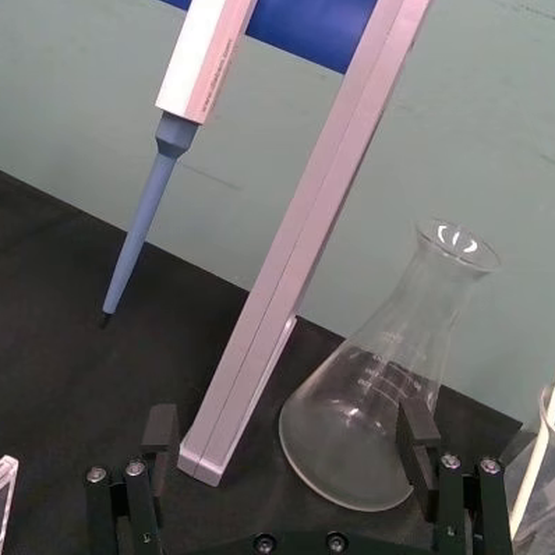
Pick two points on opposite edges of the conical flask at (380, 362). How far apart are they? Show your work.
Physical size ~ 15.5 cm
Opposite edges: (327, 498), (436, 220)
Size in pixels = sqrt((436 - 327)**2 + (498 - 220)**2) = 299 px
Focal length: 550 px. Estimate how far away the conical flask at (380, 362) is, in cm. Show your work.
Depth = focal length * physical size / size in pixels = 550 * 15.5 / 299 = 28.5 cm
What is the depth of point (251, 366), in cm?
26.2
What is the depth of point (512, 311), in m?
0.634
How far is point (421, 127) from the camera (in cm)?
60.2
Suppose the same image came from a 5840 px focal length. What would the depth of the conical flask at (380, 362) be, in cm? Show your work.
Depth = focal length * physical size / size in pixels = 5840 * 15.5 / 299 = 302.7 cm
